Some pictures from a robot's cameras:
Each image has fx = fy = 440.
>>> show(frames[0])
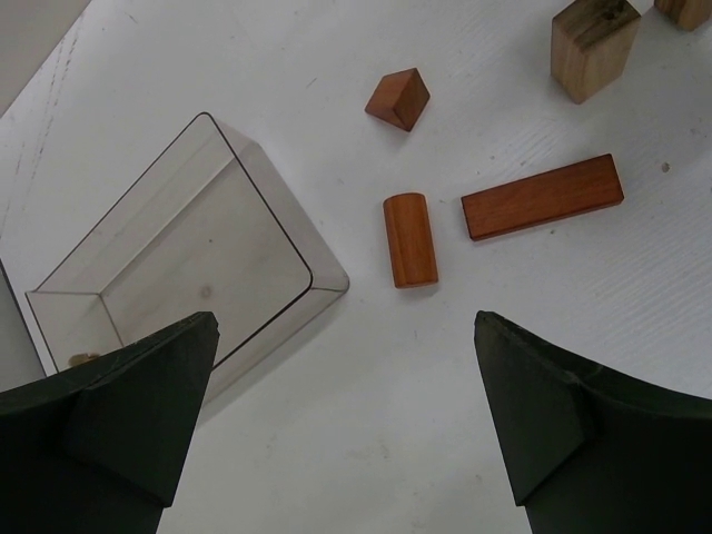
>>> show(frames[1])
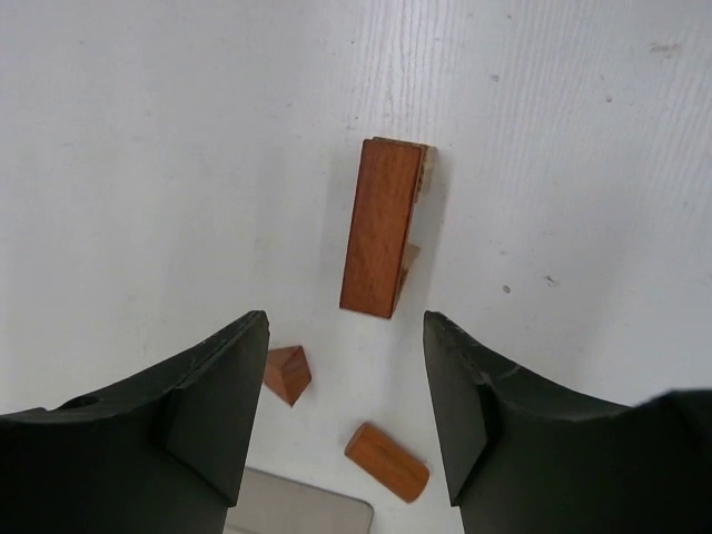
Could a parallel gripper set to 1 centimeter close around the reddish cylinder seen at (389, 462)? no
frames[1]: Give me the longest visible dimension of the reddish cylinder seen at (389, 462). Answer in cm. 6 centimeters end to end.
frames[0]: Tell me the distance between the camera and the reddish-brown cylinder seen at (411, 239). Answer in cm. The depth is 28 centimeters.
